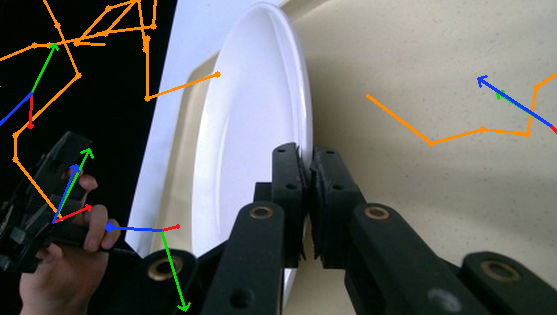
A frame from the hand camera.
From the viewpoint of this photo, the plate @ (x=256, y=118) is 20.5 centimetres away.
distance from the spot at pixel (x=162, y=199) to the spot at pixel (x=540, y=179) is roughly 34.6 centimetres
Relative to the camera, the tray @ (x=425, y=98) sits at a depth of 11.6 centimetres.
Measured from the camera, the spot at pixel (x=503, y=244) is 8.7 centimetres away.
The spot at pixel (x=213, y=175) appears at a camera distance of 25.5 centimetres.
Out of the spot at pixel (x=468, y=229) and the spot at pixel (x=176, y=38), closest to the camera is the spot at pixel (x=468, y=229).
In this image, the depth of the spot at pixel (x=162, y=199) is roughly 34.8 centimetres.
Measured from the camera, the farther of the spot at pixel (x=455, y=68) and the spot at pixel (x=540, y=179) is the spot at pixel (x=455, y=68).
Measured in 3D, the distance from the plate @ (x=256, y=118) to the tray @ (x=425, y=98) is 11.7 centimetres.
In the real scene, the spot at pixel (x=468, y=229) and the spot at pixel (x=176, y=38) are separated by 53.4 centimetres, point to point.
